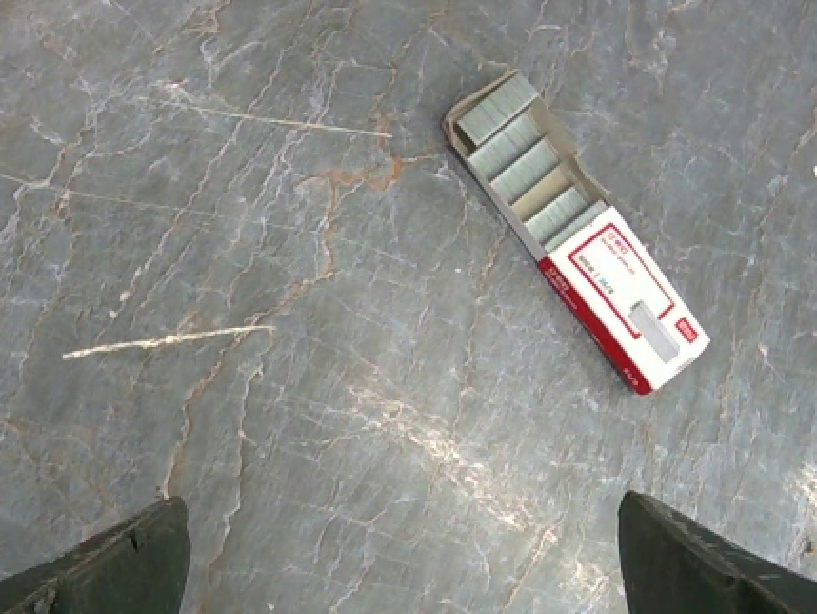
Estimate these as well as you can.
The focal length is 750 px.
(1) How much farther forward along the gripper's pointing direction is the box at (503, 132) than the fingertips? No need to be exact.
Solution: Around 8 in
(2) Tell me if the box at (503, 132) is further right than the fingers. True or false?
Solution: True
